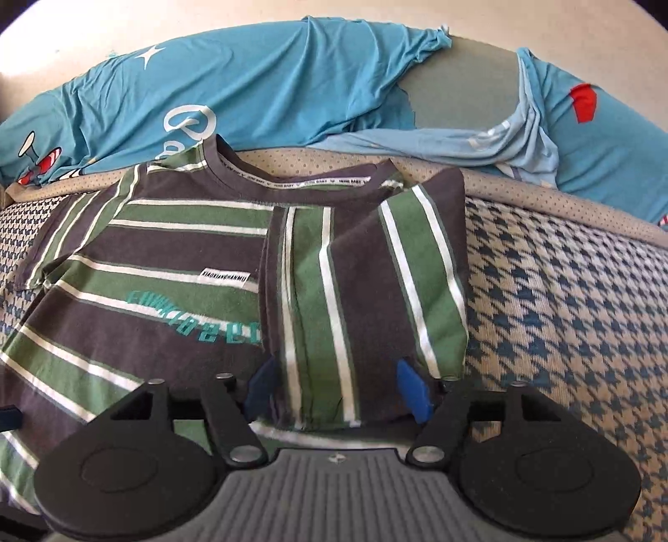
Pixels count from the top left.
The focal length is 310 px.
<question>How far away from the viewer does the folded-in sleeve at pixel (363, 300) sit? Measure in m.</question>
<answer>The folded-in sleeve at pixel (363, 300) sits about 0.19 meters away.</answer>
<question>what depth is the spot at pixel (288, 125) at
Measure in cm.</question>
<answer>About 30 centimeters from the camera.</answer>
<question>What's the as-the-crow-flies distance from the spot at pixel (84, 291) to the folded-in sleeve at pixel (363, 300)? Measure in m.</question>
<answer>Best guess: 0.23 meters.</answer>
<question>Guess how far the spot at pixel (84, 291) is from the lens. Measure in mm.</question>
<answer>Somewhere near 200 millimeters.</answer>
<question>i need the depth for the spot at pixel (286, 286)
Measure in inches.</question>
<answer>Estimated at 8 inches.</answer>
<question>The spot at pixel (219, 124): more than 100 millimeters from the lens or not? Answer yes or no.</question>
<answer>yes</answer>
